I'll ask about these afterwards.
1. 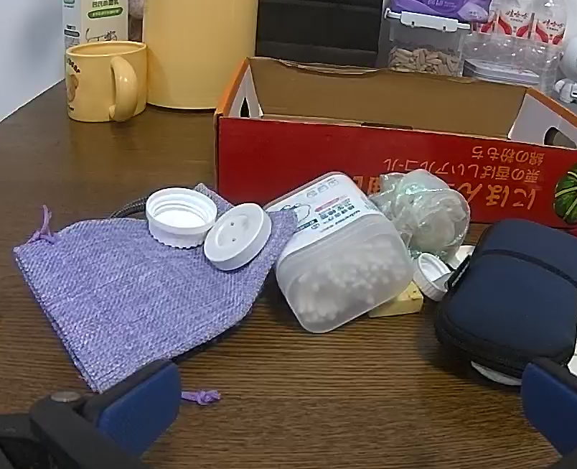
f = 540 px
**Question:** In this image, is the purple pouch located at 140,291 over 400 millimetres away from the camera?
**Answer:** No

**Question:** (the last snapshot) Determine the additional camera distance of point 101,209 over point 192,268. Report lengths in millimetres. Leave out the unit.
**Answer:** 104

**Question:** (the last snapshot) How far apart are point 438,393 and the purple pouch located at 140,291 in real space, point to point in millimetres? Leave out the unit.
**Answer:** 150

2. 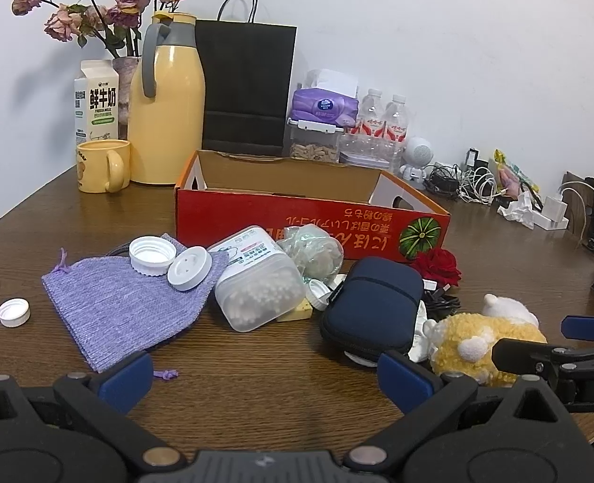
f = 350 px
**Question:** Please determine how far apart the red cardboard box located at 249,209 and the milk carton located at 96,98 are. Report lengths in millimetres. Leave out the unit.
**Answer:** 451

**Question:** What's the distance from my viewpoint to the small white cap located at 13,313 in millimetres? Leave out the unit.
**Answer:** 212

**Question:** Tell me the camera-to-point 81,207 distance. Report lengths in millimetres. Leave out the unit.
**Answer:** 448

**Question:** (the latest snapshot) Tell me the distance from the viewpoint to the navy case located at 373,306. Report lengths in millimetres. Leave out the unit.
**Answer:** 258

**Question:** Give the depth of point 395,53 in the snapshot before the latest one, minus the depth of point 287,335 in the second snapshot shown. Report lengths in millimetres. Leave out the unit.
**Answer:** 426

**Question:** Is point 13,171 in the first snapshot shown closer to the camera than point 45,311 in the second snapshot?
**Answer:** No

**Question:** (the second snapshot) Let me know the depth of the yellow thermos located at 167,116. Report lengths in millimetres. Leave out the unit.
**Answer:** 533

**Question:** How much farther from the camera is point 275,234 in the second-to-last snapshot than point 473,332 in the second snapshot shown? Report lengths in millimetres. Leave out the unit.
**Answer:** 57

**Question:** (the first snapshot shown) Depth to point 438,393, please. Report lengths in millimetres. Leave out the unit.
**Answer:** 238

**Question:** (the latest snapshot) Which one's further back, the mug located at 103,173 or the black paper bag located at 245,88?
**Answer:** black paper bag

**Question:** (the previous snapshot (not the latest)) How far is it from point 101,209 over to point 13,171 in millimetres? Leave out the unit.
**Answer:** 130

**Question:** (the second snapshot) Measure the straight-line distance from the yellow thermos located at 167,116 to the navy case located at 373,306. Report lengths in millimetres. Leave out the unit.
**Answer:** 462

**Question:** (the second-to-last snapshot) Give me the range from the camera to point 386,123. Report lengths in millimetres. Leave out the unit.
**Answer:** 584

